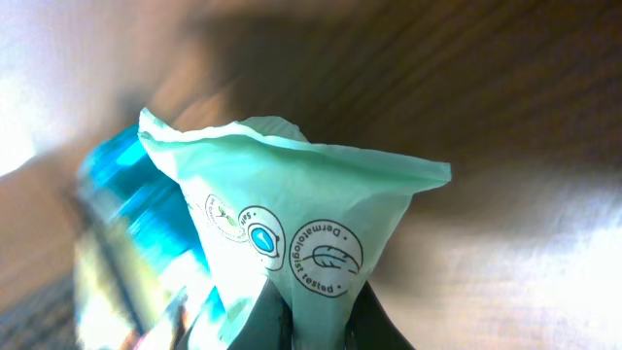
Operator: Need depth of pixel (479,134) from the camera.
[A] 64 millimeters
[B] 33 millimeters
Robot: A
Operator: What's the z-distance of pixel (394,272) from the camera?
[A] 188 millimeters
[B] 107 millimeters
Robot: B
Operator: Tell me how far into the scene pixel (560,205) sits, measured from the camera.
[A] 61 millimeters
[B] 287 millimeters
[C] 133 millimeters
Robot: A
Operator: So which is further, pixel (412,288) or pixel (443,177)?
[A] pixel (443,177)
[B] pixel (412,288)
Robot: B
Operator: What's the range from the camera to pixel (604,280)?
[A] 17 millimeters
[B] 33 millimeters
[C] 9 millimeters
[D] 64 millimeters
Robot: D
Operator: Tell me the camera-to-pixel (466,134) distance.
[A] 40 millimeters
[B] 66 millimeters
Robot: B
